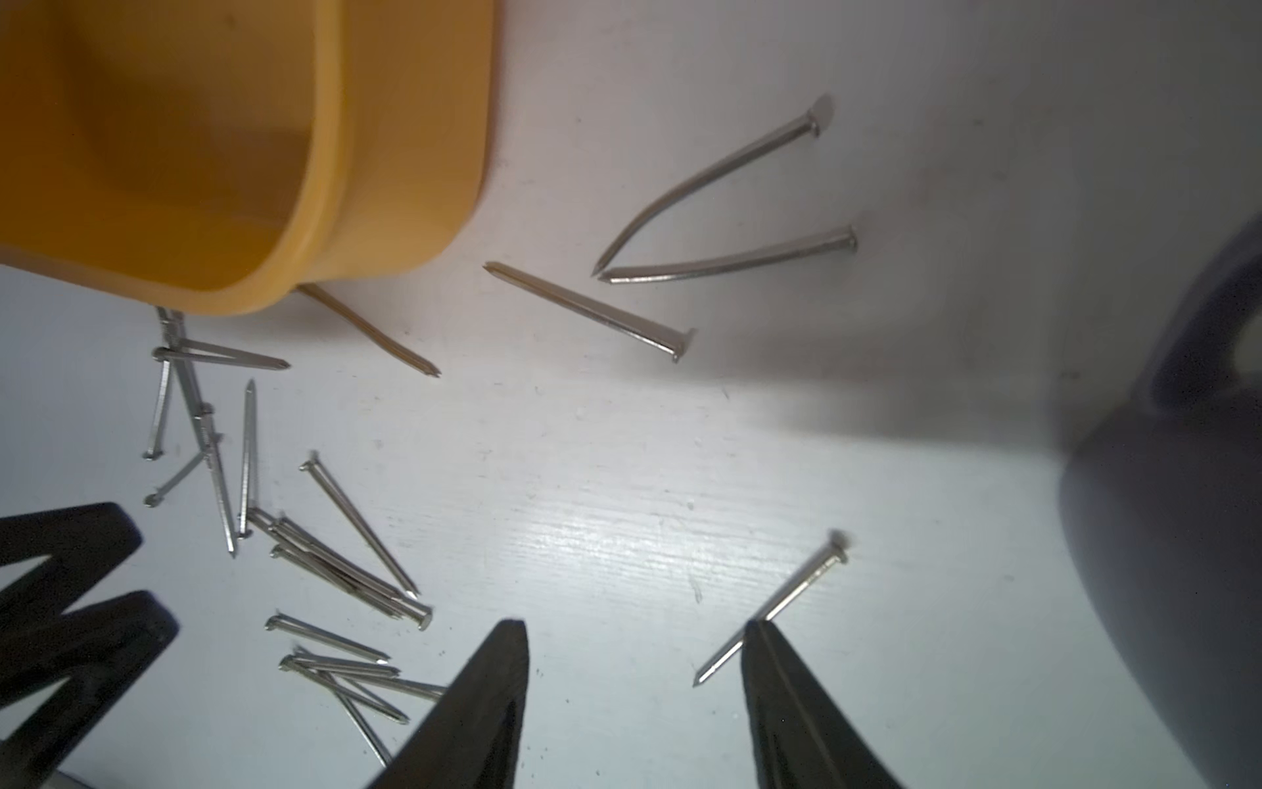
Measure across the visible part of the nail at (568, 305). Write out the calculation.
True span ≈ 6.7 cm
Endpoints: (502, 280), (685, 349)
Apparent span = √((685 - 502)² + (349 - 280)²) = 196 px
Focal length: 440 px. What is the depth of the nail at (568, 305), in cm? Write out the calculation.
Distance from the camera = focal length · true span / apparent span = 440 · 6.7 / 196 = 15.0 cm
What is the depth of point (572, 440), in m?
0.160
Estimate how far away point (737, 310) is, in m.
0.134
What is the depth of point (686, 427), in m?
0.147
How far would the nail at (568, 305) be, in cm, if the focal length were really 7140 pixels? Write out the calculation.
Distance from the camera = focal length · true span / apparent span = 7140 · 6.7 / 196 = 244.1 cm
